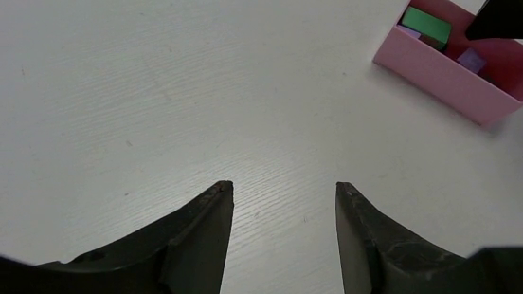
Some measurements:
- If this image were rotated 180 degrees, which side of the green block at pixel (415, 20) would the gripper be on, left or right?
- right
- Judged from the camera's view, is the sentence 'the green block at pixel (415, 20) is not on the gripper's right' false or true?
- false
